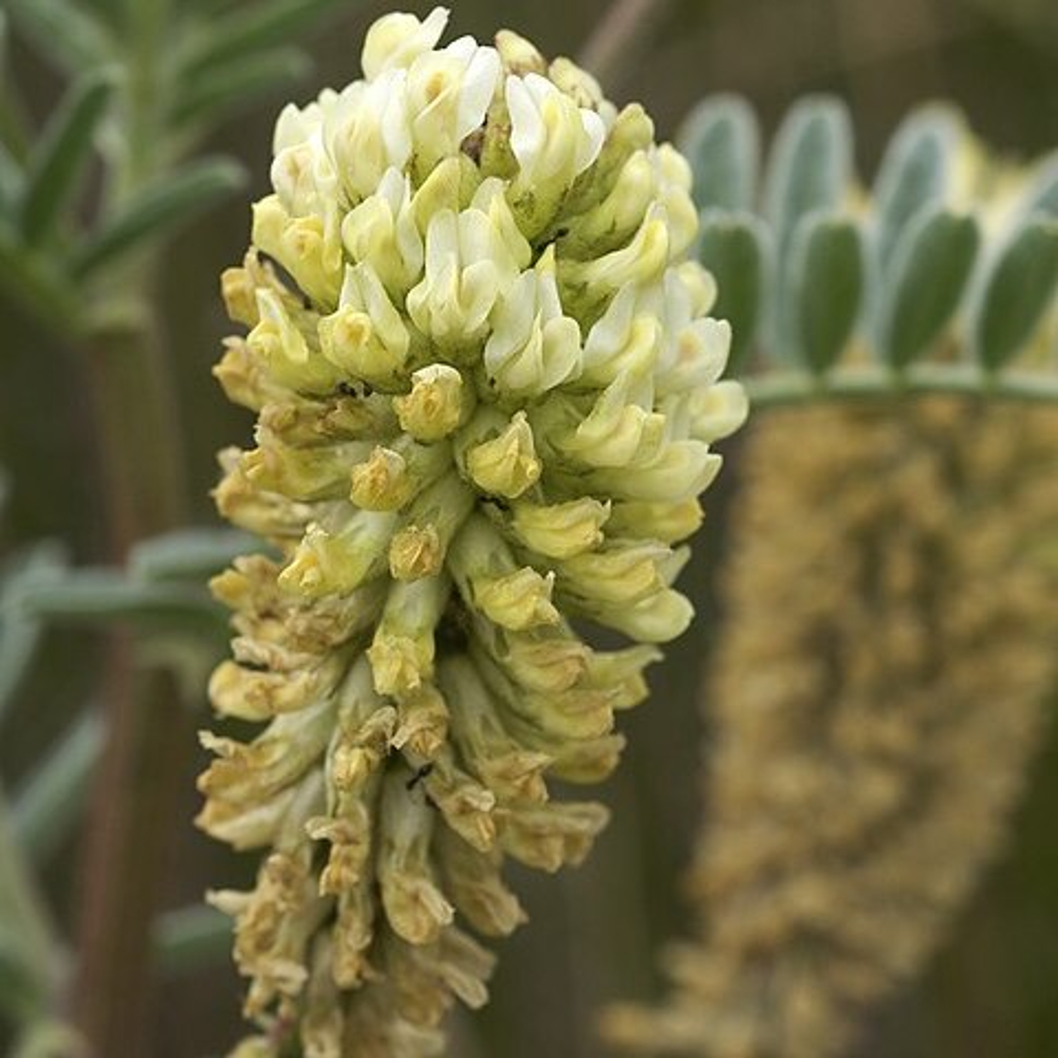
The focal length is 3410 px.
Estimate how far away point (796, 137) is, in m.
0.28
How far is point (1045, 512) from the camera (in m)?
0.32
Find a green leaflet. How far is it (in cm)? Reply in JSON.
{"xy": [122, 602], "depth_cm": 26.8}
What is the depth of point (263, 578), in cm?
21.4
